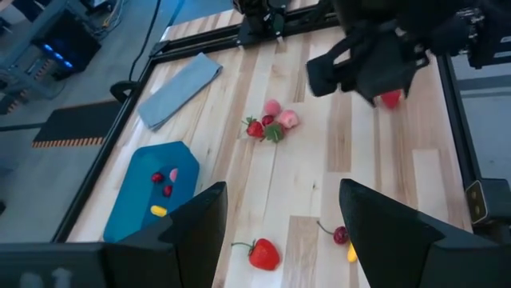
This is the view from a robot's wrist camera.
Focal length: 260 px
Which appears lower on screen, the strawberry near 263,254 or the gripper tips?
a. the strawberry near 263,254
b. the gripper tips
a
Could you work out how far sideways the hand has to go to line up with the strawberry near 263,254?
0.003 meters left
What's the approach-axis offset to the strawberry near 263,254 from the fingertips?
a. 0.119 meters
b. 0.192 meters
b
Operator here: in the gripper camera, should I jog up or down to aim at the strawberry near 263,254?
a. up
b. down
b
